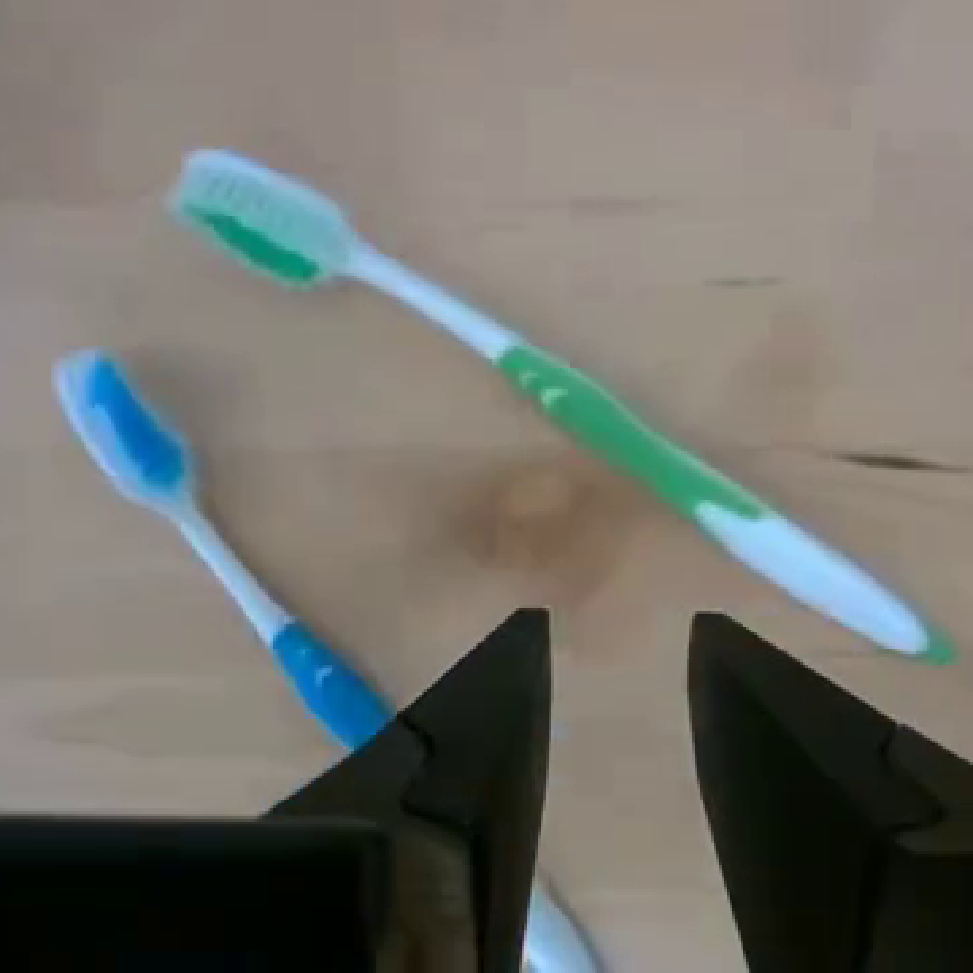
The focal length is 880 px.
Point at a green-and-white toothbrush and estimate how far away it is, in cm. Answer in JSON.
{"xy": [271, 220], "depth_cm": 16.5}
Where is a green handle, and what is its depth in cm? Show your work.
Location: (566, 393)
Opposite edges: (506, 354), (720, 506)
Size in pixels = sqrt((720 - 506)^2 + (506 - 354)^2) = 262 px
Physical size: about 5.5 cm
Depth = focal length * physical size / size in pixels = 880 * 5.5 / 262 = 18.5 cm
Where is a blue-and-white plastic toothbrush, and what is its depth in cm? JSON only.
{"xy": [139, 450], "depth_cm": 16.1}
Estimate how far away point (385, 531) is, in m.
0.181
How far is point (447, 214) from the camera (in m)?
0.170
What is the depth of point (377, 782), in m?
0.063
